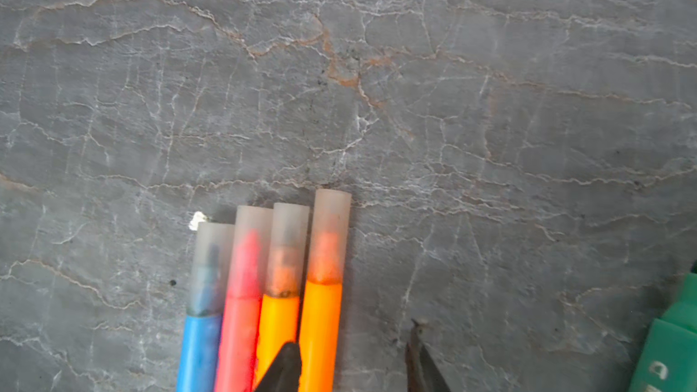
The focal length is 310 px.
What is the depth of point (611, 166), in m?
0.13
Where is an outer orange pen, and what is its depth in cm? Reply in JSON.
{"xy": [316, 371], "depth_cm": 11.9}
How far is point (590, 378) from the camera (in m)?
0.12
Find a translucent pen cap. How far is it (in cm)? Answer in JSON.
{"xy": [329, 234], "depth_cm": 12.6}
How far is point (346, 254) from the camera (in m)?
0.14
